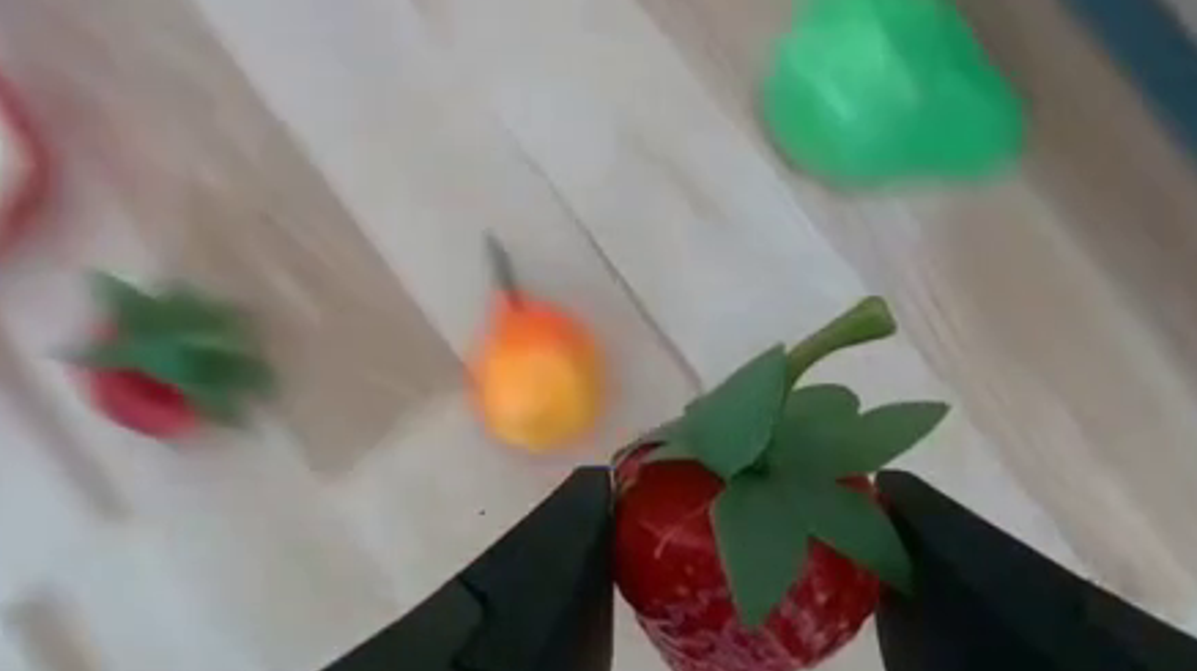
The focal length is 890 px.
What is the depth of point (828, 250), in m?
0.211
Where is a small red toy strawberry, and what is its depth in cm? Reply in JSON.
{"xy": [176, 365], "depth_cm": 19.2}
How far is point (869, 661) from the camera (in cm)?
20.9
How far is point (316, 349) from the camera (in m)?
0.221
